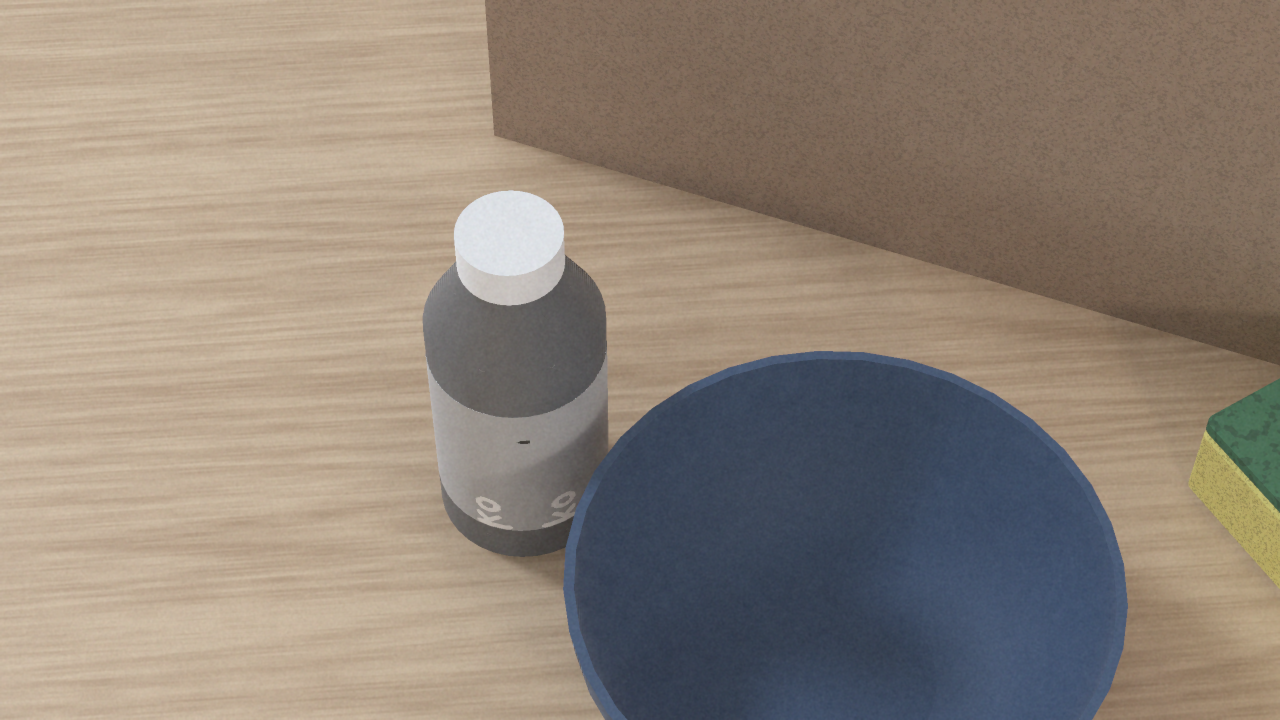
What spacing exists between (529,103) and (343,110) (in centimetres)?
7.2

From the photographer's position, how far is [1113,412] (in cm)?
79.6

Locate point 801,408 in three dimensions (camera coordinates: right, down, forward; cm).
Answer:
(4.8, 1.5, 74.6)

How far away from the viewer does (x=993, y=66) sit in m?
0.750

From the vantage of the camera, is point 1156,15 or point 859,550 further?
point 859,550

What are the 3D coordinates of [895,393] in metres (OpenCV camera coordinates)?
(0.076, 0.010, 0.741)

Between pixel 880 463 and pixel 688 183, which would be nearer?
pixel 880 463

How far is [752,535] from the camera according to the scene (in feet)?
2.476

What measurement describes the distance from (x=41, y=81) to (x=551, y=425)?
27.8 centimetres

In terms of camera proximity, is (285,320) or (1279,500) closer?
(1279,500)

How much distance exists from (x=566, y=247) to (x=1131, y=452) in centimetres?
19.8

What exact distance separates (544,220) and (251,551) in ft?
0.519

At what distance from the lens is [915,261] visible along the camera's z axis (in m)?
0.833

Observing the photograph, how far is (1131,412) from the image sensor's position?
79.6 centimetres

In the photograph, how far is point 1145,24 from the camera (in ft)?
2.344

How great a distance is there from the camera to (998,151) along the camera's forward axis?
0.778 metres

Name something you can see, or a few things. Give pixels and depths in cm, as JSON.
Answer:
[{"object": "bottle", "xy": [516, 377], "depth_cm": 69.2}]

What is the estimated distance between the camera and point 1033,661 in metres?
0.721
